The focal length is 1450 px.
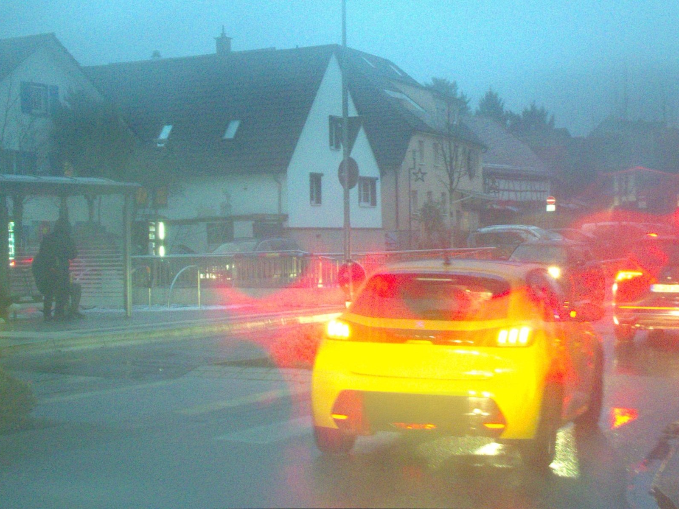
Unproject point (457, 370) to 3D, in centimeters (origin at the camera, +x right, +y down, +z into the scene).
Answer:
(78, 76, 959)

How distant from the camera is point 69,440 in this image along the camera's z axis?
10.7 m

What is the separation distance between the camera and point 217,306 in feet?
92.7

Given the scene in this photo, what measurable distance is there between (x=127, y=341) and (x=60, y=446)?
10329mm

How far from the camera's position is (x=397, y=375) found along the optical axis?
9676 mm

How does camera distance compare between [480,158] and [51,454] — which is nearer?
[51,454]

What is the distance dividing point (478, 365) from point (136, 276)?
656 inches

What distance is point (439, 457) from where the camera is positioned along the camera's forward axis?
951 cm

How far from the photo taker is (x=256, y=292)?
29.6m

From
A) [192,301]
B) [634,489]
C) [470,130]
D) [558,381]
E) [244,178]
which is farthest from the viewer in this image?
[244,178]

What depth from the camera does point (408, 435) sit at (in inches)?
378

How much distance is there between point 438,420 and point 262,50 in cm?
5460

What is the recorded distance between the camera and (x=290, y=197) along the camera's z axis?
58.0 meters

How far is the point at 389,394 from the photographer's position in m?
9.64

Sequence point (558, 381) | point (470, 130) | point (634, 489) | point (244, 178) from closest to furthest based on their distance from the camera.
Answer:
point (634, 489)
point (558, 381)
point (470, 130)
point (244, 178)

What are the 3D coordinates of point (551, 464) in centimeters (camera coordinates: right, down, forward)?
(140, 138, 959)

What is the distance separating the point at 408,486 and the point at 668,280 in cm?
1244

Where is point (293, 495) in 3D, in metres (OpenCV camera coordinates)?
(-0.29, 1.50, 9.14)

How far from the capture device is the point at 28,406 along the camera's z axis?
11127 millimetres

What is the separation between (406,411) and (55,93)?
38282 millimetres

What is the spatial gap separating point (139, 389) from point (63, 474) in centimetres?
537

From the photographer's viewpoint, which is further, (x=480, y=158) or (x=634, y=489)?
(x=480, y=158)

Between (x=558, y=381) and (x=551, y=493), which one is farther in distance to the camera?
(x=558, y=381)
